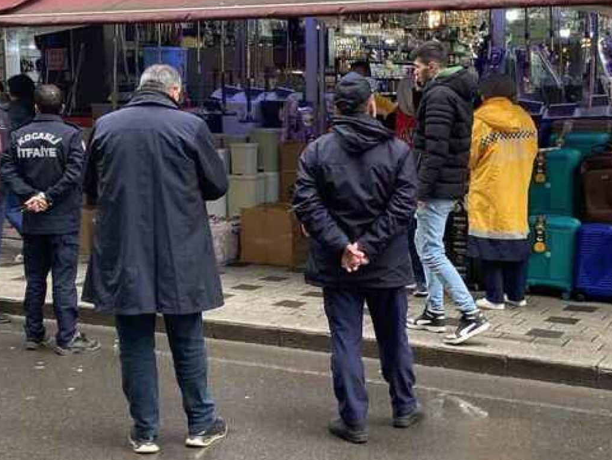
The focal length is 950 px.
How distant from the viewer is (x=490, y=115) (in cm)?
689

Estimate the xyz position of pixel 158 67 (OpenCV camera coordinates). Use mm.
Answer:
(-709, -780, 4567)

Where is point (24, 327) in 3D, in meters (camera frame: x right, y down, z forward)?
(-2.14, 0.74, 7.29)

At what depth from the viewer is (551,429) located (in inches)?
196

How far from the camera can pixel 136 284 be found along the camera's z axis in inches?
173

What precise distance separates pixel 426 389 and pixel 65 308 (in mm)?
2508

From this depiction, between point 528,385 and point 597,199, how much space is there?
7.00ft

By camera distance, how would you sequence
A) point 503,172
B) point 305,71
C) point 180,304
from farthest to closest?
point 305,71, point 503,172, point 180,304

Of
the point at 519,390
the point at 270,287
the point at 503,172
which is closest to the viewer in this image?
the point at 519,390

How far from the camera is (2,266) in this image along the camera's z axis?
938cm

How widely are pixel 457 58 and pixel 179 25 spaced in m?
3.28

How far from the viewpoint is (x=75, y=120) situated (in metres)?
10.7

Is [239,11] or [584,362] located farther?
[239,11]

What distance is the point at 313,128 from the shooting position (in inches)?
385

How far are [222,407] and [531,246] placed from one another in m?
3.23

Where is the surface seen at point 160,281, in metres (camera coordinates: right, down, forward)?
(-0.67, 0.24, 4.43)

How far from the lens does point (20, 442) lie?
475 cm

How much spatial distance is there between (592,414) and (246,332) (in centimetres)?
260

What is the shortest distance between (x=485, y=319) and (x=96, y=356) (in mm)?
2629

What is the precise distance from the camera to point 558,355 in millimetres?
5925

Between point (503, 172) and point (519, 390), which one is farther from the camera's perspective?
point (503, 172)

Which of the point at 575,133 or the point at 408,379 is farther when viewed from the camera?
the point at 575,133

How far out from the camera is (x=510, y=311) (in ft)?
23.3
